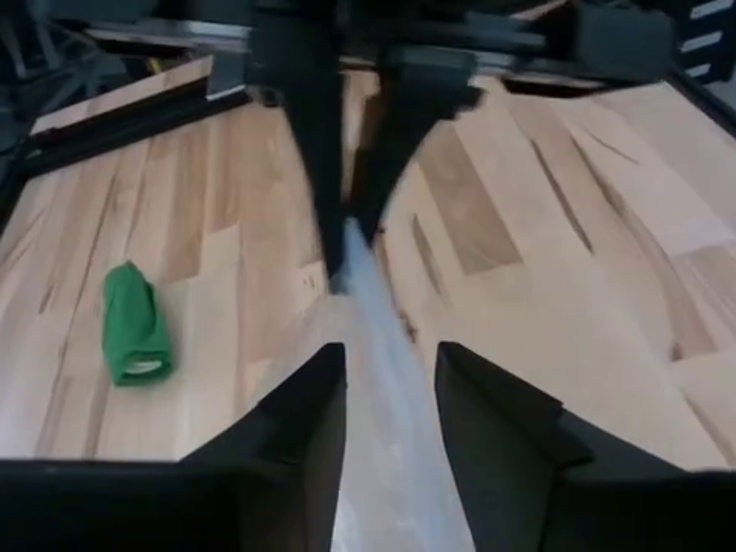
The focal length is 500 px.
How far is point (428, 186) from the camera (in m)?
0.448
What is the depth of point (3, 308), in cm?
51.2
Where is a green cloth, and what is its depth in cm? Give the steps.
Position in the image: (134, 327)
Endpoints: (103, 330), (161, 317)
Apparent size = sqrt((161 - 103)**2 + (330 - 317)**2) = 59 px
True size ~ 4.5 cm
Distance from the camera = focal length * true size / apparent size = 500 * 4.5 / 59 = 38.1 cm
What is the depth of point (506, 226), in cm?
39.3
